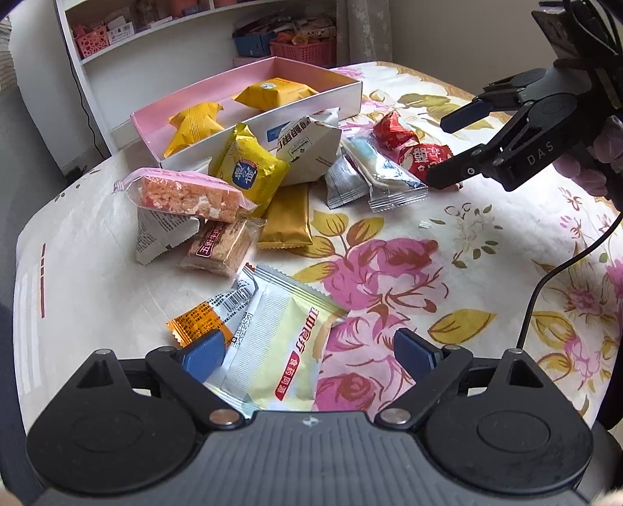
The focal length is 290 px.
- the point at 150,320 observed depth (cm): 18
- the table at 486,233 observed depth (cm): 21
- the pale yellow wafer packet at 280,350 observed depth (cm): 15
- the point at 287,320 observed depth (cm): 16
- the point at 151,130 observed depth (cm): 34
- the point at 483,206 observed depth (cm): 23
